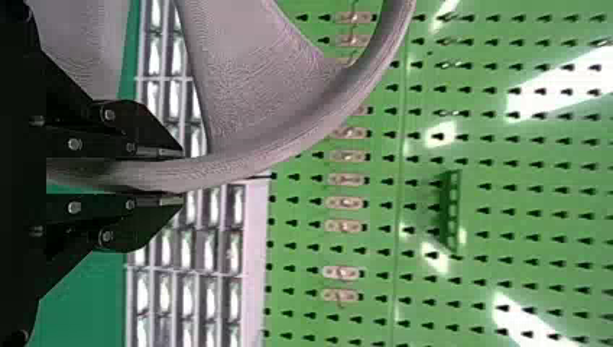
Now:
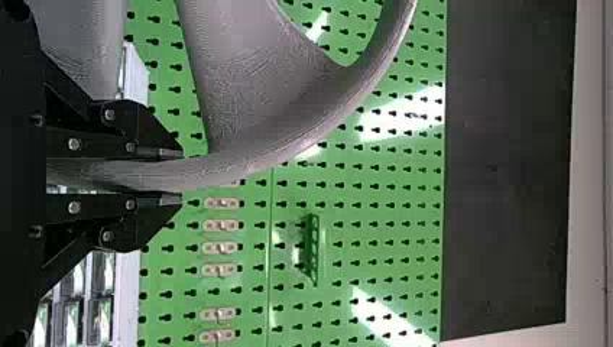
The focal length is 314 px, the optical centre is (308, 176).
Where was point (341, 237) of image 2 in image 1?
[489, 203]
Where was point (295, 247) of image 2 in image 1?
[428, 210]
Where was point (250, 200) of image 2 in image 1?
[378, 153]
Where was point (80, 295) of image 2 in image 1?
[215, 226]
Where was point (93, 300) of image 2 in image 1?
[225, 232]
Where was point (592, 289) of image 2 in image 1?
out of view
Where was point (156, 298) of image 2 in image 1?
[282, 248]
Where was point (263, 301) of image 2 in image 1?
[390, 267]
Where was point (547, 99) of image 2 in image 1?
out of view
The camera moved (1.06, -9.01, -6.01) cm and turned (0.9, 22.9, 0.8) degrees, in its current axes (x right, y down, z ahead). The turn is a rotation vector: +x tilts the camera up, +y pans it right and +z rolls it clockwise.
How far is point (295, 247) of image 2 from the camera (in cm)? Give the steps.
Same point in image 1: (428, 210)
Lens distortion: small
Without the rotation = (428, 210) rotated by (-0.9, -22.9, -0.8) degrees = (298, 212)
Shift in y = 212 − 247 = -35 px
Pixels from centre = 212 − 176 = 36 px
Depth = (focal length × move down − pixels from centre × move ahead) / shift = (314 × (-9.01) − 36 × (-6.01)) / (-35) = (-2829.14 − (-216.36)) / (-35) = -2612.78 / (-35) = 74.7 cm
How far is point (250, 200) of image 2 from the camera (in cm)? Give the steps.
Same point in image 1: (378, 153)
Lens distortion: small
Without the rotation = (378, 153) rotated by (-0.9, -22.9, -0.8) degrees = (250, 158)
Shift in y = 158 − 200 = -42 px
Pixels from centre = 158 − 176 = -18 px
Depth = (focal length × move down − pixels from centre × move ahead) / shift = (314 × (-9.01) − (-18) × (-6.01)) / (-42) = (-2829.14 − 108.18) / (-42) = -2937.32 / (-42) = 69.9 cm
